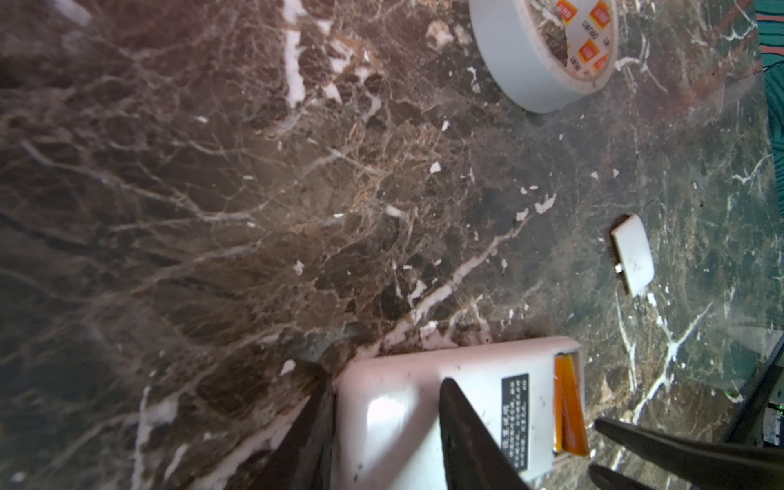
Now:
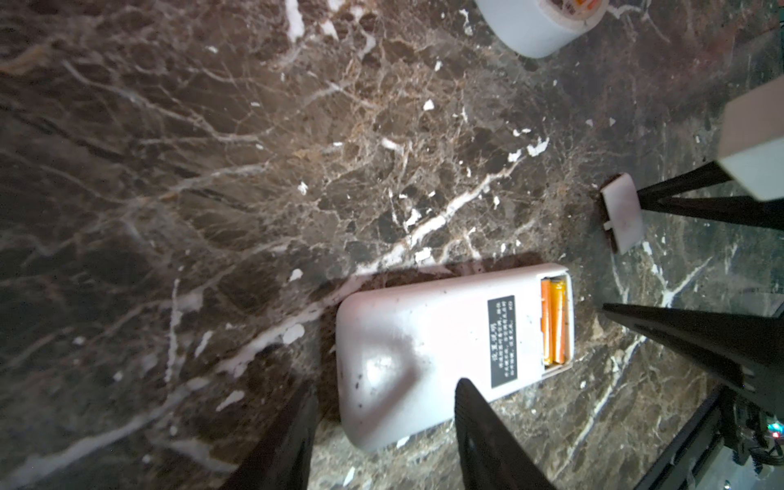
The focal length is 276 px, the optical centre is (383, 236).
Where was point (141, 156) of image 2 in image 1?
[112, 245]
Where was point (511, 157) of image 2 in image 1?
[519, 216]
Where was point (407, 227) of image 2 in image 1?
[411, 300]
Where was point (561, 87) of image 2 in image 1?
[567, 141]
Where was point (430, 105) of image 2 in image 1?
[437, 168]
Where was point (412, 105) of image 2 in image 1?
[418, 169]
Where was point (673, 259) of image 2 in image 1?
[677, 308]
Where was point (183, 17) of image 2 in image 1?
[169, 86]
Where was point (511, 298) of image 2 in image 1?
[525, 376]
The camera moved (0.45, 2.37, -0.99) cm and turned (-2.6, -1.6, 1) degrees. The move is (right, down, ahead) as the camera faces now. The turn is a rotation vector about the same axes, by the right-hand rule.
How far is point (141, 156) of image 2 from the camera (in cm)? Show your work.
In image 1: (112, 245)
Lens distortion: small
Without the rotation = (112, 245) rotated by (2.6, 1.6, -1) degrees = (127, 237)
Shift in y = 237 − 156 = 81 px
Pixels from centre = 237 − 236 = 1 px
Depth = (focal length × move down − pixels from centre × move ahead) ÷ shift = (276 × 2.37 − 1 × (-0.99)) ÷ 81 = (654.12 − (-0.99)) ÷ 81 = 655.11 ÷ 81 = 8.1 cm
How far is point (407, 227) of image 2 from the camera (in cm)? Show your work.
In image 1: (411, 300)
Lens distortion: small
Without the rotation = (411, 300) rotated by (2.6, 1.6, -1) degrees = (420, 287)
Shift in y = 287 − 227 = 60 px
Pixels from centre = 287 − 236 = 51 px
Depth = (focal length × move down − pixels from centre × move ahead) ÷ shift = (276 × 2.37 − 51 × (-0.99)) ÷ 60 = (654.12 − (-50.49)) ÷ 60 = 704.61 ÷ 60 = 11.7 cm
